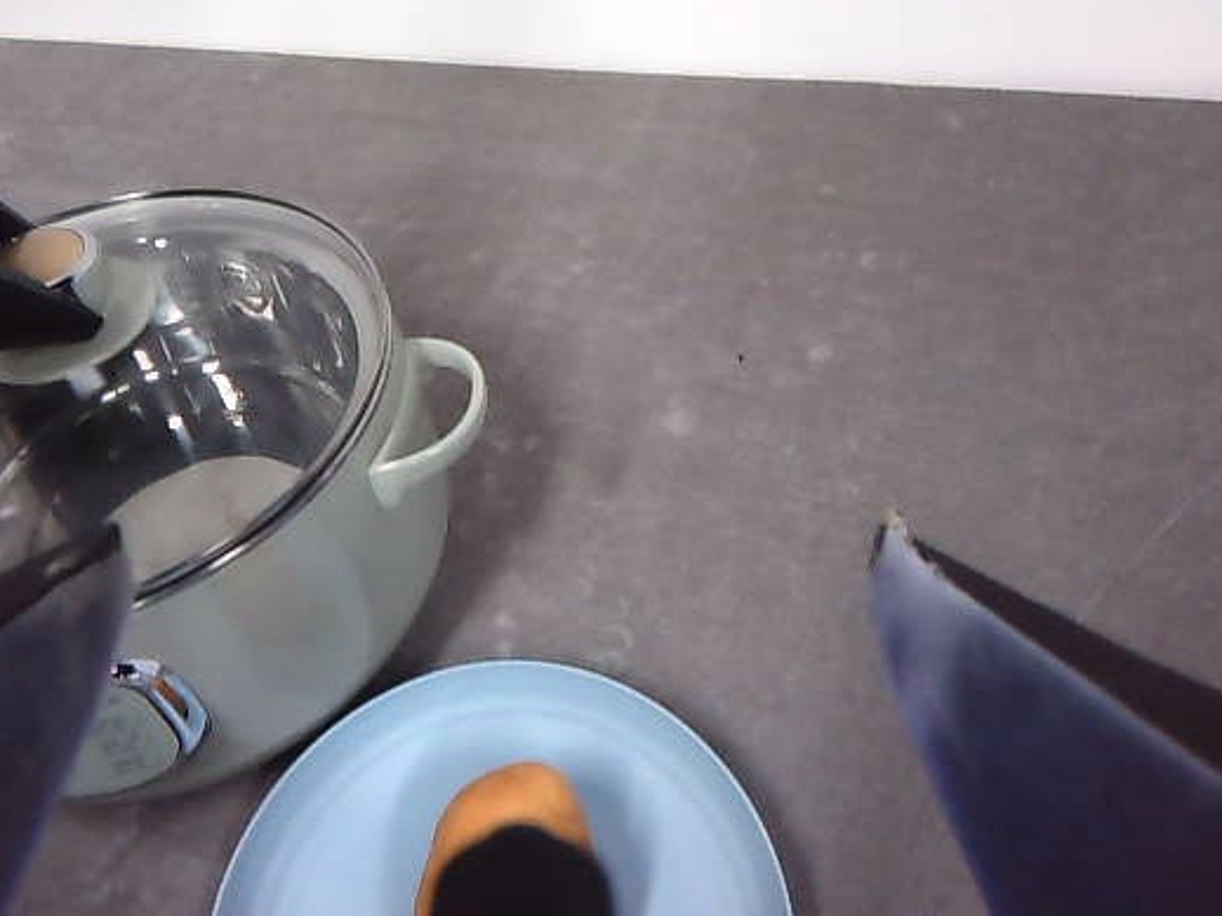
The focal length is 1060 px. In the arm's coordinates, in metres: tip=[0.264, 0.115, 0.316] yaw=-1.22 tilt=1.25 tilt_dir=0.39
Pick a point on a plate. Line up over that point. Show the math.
Plate: pixel (340, 832)
Spot straight below the gripper: below the picture
Gap right in the picture ≈ -0.006 m
Gap up in the picture ≈ -0.055 m, ignoring height (the point only appears above the landing spot because of the viewpoint)
Picture right, in the arm's axes = (cos(yaw), sin(yaw)) = (cos(-1.22), sin(-1.22)) = (0.344, -0.939)
Picture up, in the arm's axes = (-sin(yaw), cos(yaw)) = (0.939, 0.344)
Move = gap right × picture right + gap up × picture up = -0.006 × (0.344, -0.939) + (-0.055) × (0.939, 0.344) = (-0.054, -0.013) m
Goal = tip + move = (0.264, 0.115) + (-0.054, -0.013) = (0.210, 0.102) m
Length of the move = √((-0.054)² + (-0.013)²) = 0.056 m
Lined up to begin with (within 0.02 m)? 0.056 ≥ 0.02, so no
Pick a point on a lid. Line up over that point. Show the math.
Lid: pixel (227, 385)
Spot straight below the gripper: below the picture
Gap right in the picture ≈ -0.161 m
Gap up in the picture ≈ 0.309 m
Picture right, in the arm's axes = (cos(yaw), sin(yaw)) = (cos(-1.22), sin(-1.22)) = (0.344, -0.939)
Picture up, in the arm's axes = (-sin(yaw), cos(yaw)) = (0.939, 0.344)
Move = gap right × picture right + gap up × picture up = -0.161 × (0.344, -0.939) + 0.309 × (0.939, 0.344) = (0.235, 0.257) m
Goal = tip + move = (0.264, 0.115) + (0.235, 0.257) = (0.499, 0.372) m
Length of the move = √(0.235² + 0.257²) = 0.348 m
Lined up to begin with (within 0.02 m)? 0.348 ≥ 0.02, so no
